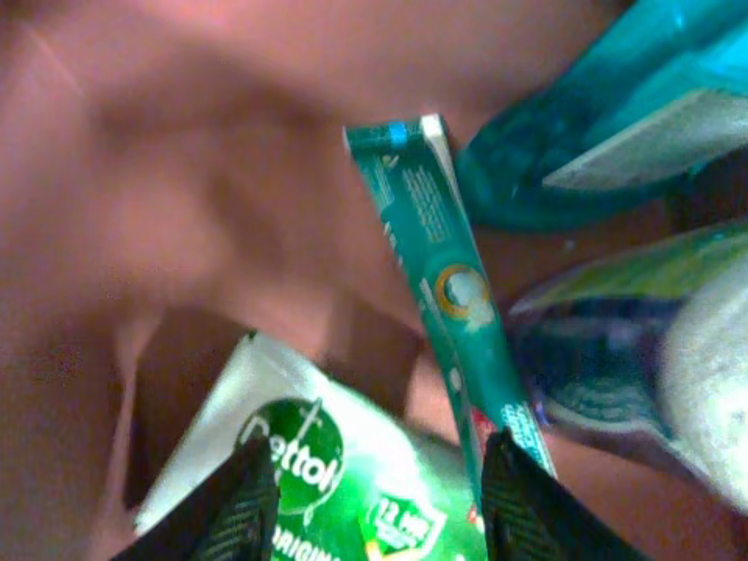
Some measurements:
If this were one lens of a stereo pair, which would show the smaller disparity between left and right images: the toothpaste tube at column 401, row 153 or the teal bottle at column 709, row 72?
the toothpaste tube

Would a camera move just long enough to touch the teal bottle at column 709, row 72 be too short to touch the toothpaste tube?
yes

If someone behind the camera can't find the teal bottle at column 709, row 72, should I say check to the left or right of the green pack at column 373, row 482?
right

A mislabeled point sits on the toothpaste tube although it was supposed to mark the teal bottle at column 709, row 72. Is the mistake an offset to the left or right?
left

